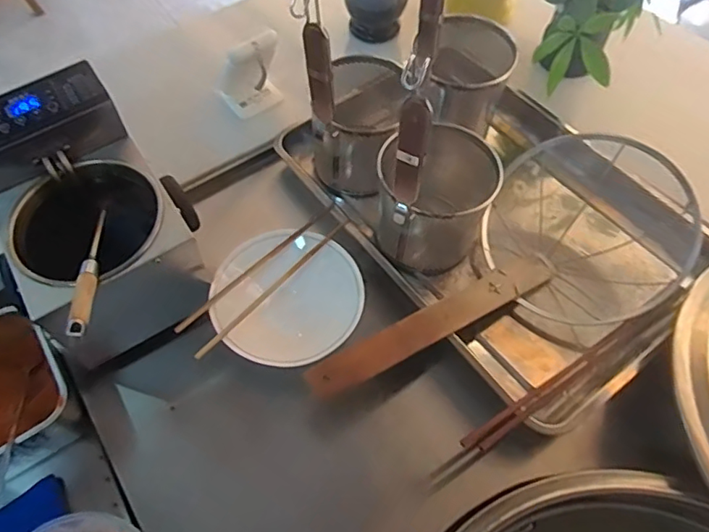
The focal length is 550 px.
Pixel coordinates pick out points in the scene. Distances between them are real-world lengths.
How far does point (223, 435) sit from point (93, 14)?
1834 mm

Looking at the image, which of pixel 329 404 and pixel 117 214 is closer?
pixel 117 214

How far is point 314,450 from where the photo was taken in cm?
72.9

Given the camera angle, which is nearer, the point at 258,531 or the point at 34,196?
the point at 34,196

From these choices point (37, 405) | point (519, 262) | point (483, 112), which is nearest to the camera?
point (37, 405)

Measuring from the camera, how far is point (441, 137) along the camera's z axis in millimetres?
763

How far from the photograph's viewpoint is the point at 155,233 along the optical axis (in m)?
0.600

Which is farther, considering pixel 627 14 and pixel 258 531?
pixel 627 14

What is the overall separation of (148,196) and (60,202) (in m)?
0.108

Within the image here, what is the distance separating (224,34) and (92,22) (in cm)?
133.3

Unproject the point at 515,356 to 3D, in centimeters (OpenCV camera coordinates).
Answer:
(20.6, 11.6, 72.5)

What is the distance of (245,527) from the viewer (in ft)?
2.234

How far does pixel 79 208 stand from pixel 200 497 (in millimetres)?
384

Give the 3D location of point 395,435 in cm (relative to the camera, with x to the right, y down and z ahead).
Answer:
(5.4, 23.0, 74.9)

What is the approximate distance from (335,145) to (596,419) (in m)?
0.502

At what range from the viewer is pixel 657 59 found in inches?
53.57

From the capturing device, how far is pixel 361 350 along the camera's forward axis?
628 millimetres

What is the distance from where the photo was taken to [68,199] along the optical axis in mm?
626

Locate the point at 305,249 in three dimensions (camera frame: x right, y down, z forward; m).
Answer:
(-0.065, -0.021, 0.718)

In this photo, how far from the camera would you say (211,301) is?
0.670 meters

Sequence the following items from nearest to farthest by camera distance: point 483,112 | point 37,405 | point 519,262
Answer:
point 37,405, point 519,262, point 483,112

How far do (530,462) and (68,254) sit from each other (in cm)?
62.9

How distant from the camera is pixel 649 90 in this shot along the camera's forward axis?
1424mm
